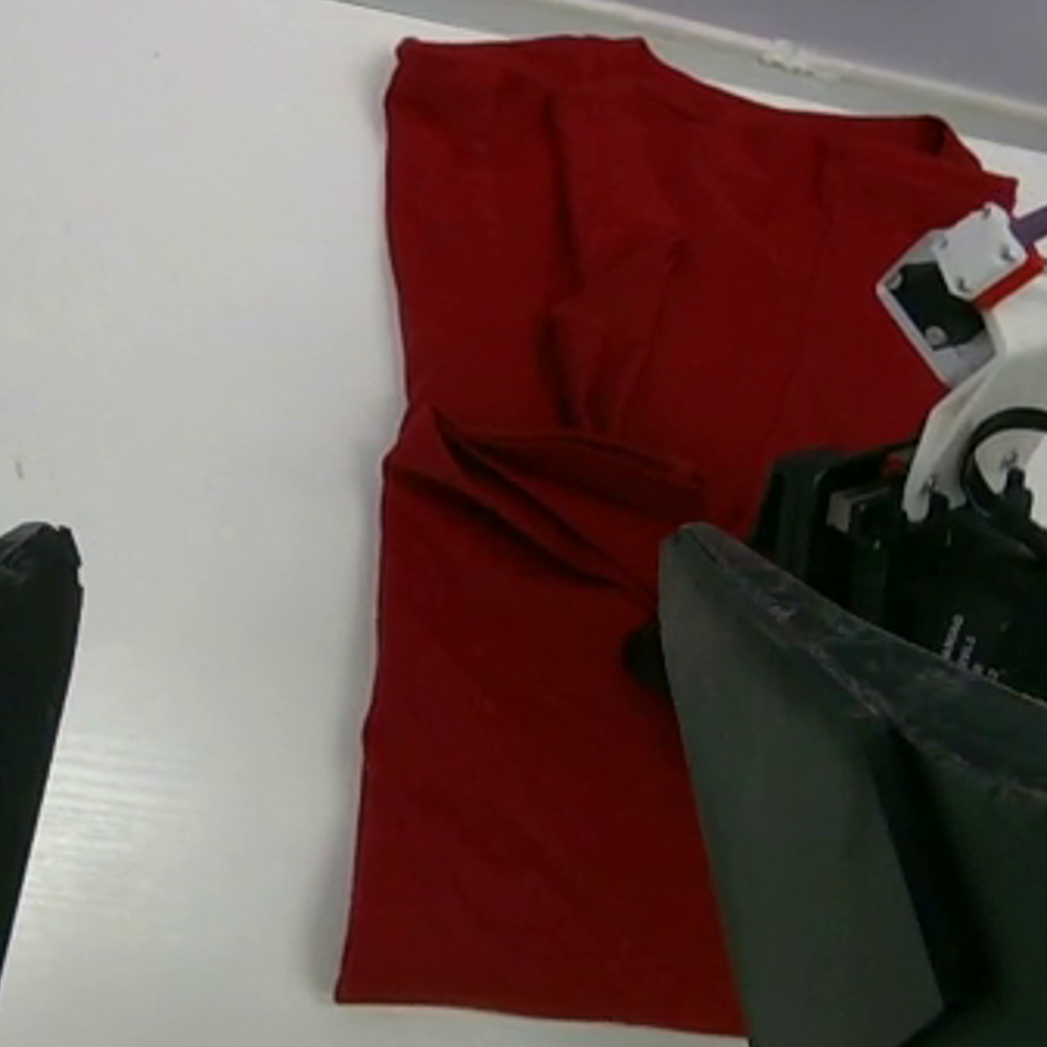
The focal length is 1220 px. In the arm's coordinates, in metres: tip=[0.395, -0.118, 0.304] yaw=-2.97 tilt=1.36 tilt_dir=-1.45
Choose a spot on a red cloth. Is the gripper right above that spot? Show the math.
Red cloth: at (641, 256)
Spot straight below the gripper: (206, 841)
Error right in the picture ≈ 0.160 m
Error up in the picture ≈ 0.232 m
Picture right, in the arm's axes = (cos(yaw), sin(yaw)) = (cos(-2.97), sin(-2.97)) = (-0.985, -0.171)
Picture up, in the arm's axes = (-sin(yaw), cos(yaw)) = (0.171, -0.985)
Move = error right × picture right + error up × picture up = 0.160 × (-0.985, -0.171) + 0.232 × (0.171, -0.985) = (-0.118, -0.256) m
New position = tip + move = (0.395, -0.118) + (-0.118, -0.256) = (0.277, -0.374) m
Length of the move = √((-0.118)² + (-0.256)²) = 0.282 m
Lined up (within 0.02 m)? 0.282 ≥ 0.02, so no
